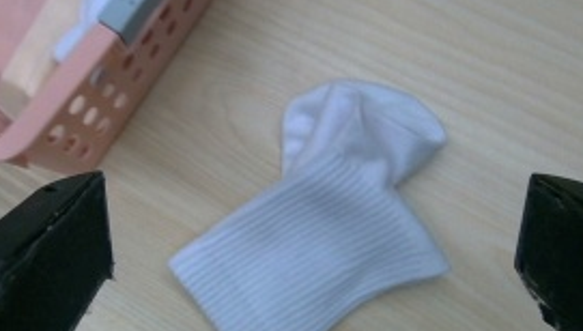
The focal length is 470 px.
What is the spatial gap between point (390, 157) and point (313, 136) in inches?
1.48

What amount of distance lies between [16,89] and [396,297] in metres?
0.222

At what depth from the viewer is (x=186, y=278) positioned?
0.214 metres

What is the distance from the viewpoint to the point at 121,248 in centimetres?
23.0

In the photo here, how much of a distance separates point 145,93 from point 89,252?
0.572 ft

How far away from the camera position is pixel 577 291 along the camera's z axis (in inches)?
3.11

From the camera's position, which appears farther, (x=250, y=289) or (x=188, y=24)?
(x=188, y=24)

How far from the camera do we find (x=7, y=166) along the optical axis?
238 mm

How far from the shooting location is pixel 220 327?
21.5cm

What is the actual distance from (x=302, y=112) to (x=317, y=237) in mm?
63

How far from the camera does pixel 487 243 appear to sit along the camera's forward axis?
232 millimetres

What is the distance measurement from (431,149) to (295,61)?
8.5cm

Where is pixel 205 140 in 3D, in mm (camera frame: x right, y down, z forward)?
(-45, -13, 243)

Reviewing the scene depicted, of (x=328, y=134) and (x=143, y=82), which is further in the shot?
(x=143, y=82)

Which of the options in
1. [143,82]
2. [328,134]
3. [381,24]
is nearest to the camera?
[328,134]

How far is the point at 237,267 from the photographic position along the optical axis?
0.219 m

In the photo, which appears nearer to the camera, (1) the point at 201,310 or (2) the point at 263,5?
(1) the point at 201,310

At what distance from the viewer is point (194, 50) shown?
254 mm

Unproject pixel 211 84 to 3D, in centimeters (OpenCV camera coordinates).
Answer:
(-4.3, -4.3, 24.9)

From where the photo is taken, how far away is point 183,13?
235 millimetres

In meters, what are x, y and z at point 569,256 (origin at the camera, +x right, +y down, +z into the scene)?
(0.047, 0.015, 0.081)

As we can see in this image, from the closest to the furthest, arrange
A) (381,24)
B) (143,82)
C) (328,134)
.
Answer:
(328,134) → (143,82) → (381,24)

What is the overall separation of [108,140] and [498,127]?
0.200 meters
